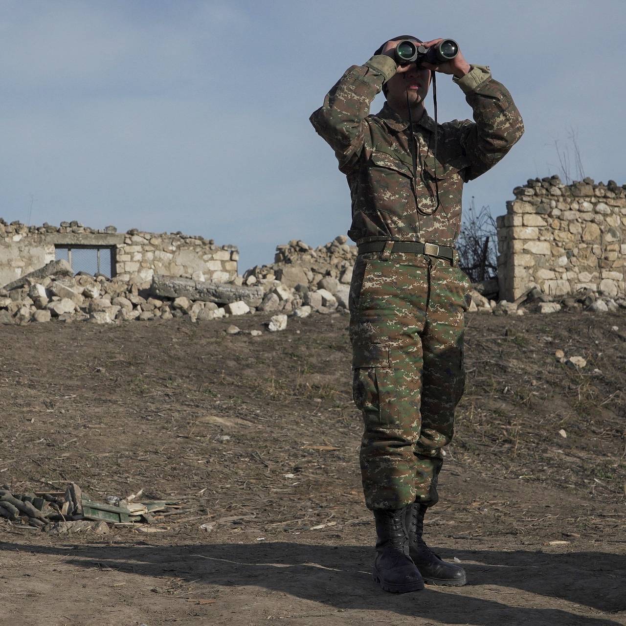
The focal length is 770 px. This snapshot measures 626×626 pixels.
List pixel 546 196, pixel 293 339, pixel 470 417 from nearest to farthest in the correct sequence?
pixel 470 417
pixel 293 339
pixel 546 196

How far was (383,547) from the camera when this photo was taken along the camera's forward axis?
2969 millimetres

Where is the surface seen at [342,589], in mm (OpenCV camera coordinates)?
(110, 1040, 2916)

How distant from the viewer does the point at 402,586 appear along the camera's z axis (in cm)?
280

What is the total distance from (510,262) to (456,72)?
29.3 feet

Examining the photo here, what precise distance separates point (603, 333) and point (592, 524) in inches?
223

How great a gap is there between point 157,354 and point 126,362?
0.44 metres

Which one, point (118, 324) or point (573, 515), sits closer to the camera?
point (573, 515)

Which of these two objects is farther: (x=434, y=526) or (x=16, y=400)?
(x=16, y=400)

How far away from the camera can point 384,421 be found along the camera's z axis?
2918 millimetres

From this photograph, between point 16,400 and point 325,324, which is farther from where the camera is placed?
point 325,324

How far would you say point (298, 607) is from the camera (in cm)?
265

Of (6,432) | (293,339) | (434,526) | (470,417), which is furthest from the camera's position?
(293,339)

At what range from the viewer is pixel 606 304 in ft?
36.3

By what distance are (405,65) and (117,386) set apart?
5.56m

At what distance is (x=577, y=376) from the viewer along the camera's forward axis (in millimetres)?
8617

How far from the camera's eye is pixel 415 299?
304 centimetres

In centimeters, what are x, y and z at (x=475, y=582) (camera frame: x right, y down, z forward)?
(64, 106, 305)

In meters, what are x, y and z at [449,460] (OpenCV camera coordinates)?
(1.15, 1.24, 6.53)

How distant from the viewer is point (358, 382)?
2.98m

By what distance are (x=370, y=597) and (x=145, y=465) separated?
321 cm

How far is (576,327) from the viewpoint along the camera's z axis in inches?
390

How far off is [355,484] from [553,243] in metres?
7.42
